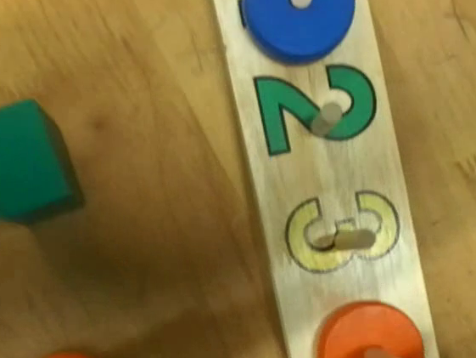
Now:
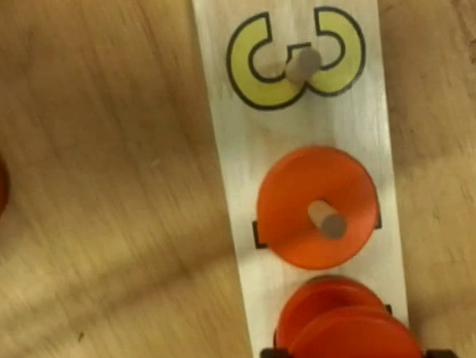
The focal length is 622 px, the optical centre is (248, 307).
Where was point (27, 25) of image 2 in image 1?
[141, 264]
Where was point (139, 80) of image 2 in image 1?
[235, 298]
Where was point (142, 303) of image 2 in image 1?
out of view
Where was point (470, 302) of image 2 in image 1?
out of view
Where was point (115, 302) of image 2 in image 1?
out of view
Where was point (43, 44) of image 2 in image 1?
[154, 277]
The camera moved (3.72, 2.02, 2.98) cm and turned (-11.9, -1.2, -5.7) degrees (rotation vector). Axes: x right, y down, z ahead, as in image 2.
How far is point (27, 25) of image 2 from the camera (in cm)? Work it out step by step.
Same point in image 1: (141, 264)
Lens distortion: small
Without the rotation = (141, 264) rotated by (11.9, 1.2, 5.7) degrees = (162, 121)
Disparity in x = 162 - 27 = 135 px
Pixels from centre = 162 - 248 = -86 px
Depth = (focal length * move right - pixels from centre * move ahead) / disparity = (622 * 3.72 - (-86) * 2.98) / 135 = (2313.84 - (-256.28)) / 135 = 2570.12 / 135 = 19.0 cm
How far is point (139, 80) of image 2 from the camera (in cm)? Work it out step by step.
Same point in image 1: (235, 298)
Lens distortion: small
Without the rotation = (235, 298) rotated by (11.9, 1.2, 5.7) degrees = (255, 166)
Disparity in x = 255 - 139 = 116 px
Pixels from centre = 255 - 248 = 7 px
Depth = (focal length * move right - pixels from centre * move ahead) / disparity = (622 * 3.72 - 7 * 2.98) / 116 = (2313.84 - 20.86) / 116 = 2292.98 / 116 = 19.8 cm
